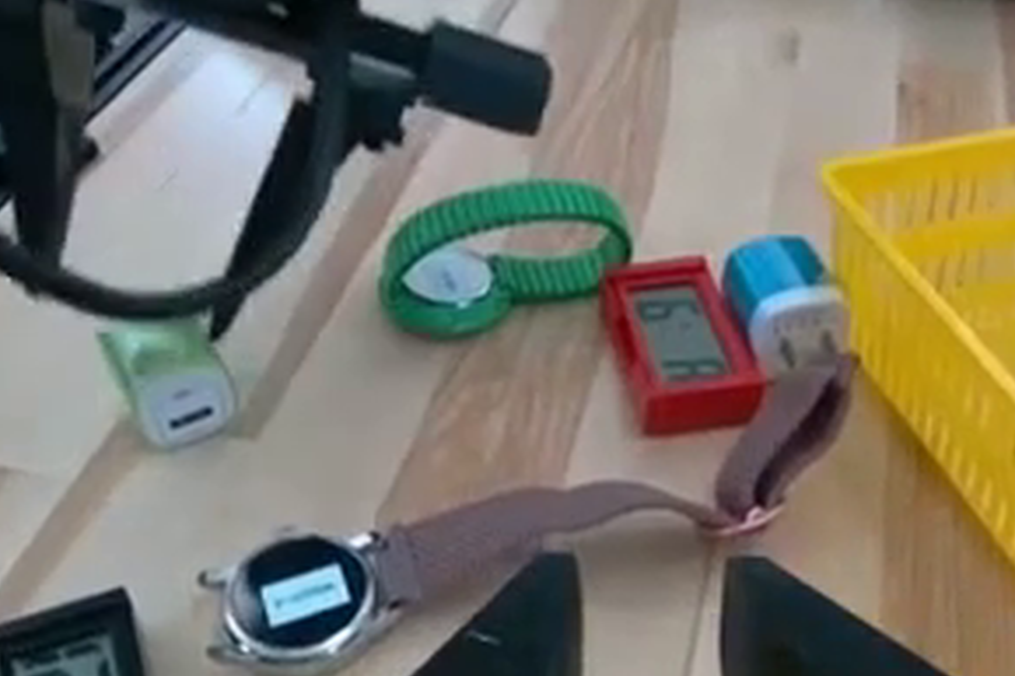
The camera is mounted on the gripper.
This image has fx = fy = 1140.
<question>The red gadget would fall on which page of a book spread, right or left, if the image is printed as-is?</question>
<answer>Right.</answer>
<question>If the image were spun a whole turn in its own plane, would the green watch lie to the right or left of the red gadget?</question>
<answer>Left.</answer>
